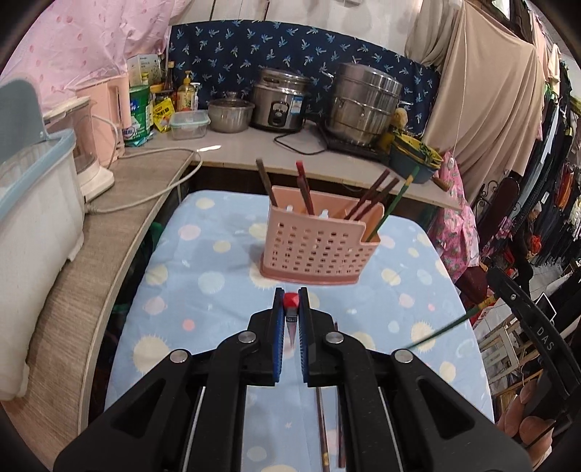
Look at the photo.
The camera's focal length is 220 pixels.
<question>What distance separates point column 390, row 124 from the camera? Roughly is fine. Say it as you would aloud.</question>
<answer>Ninety centimetres</answer>
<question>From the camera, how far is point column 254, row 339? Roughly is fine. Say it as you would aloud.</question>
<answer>Eight centimetres</answer>
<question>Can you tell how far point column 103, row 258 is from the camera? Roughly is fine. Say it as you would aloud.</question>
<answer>Twenty-six centimetres</answer>
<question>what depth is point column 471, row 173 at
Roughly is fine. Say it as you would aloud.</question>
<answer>One hundred six centimetres</answer>
